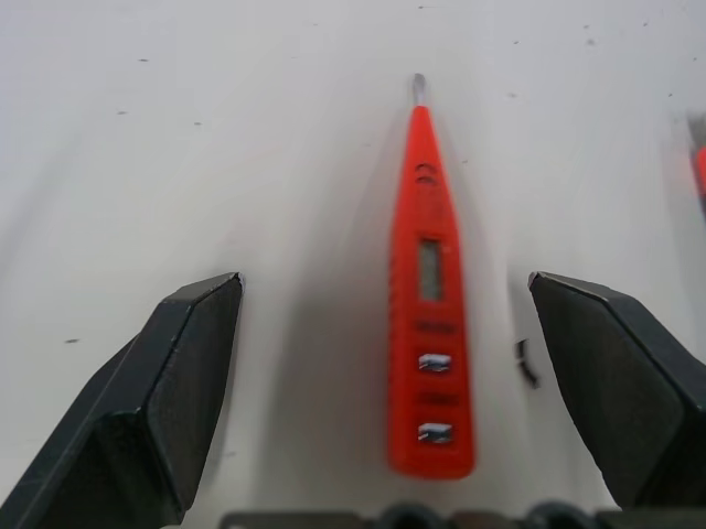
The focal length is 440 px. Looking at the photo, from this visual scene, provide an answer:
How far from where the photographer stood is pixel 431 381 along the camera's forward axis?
0.084 m

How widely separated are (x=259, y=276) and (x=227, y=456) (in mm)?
40

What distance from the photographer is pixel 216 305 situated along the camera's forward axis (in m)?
0.081

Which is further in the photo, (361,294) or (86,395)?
(361,294)

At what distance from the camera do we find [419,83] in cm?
13.2

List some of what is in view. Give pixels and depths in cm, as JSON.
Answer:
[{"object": "slim orange tester screwdriver", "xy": [428, 319], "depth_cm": 8.8}]

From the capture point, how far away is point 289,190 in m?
0.115

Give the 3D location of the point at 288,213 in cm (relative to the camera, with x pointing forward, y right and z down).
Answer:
(11.2, -1.7, -1.4)

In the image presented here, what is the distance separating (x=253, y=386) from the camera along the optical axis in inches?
3.72

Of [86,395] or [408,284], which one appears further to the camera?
[408,284]

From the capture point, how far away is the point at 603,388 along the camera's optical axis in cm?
7.4

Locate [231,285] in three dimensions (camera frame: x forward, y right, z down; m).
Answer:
(0.093, -0.026, 0.004)

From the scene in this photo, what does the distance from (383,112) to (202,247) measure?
65 millimetres

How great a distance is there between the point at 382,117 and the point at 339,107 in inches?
0.51

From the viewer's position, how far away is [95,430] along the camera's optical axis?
2.22 inches

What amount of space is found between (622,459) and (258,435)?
0.067 metres

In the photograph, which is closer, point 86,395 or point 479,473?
point 86,395

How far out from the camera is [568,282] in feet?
0.282
